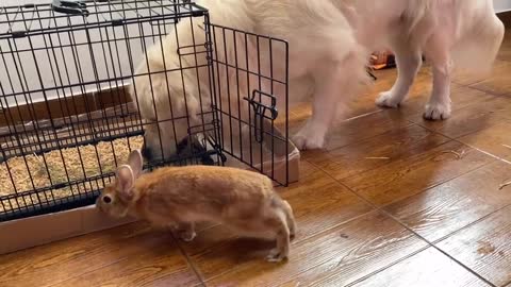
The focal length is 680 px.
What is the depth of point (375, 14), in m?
1.50
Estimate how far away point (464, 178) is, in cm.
132.2
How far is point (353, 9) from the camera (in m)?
1.45
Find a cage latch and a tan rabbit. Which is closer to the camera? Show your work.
Cage latch: at (262, 112), depth ≈ 124.4 cm
Tan rabbit: at (200, 201), depth ≈ 110.5 cm
Depths: 110.5 < 124.4
Closer to the camera: tan rabbit
